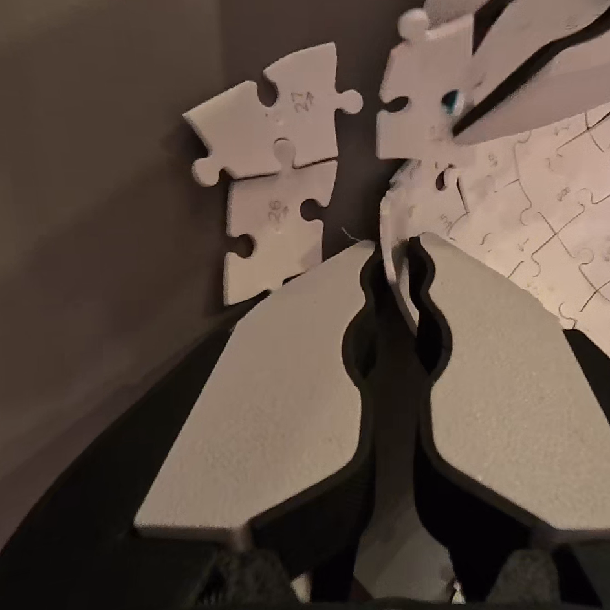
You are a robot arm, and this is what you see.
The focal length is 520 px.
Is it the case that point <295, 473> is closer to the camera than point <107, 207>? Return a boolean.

True

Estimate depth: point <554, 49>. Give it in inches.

Its depth is about 3.5 inches.

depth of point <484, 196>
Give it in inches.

Depth: 5.8 inches.

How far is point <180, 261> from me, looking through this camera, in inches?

Somewhere near 4.6 inches.

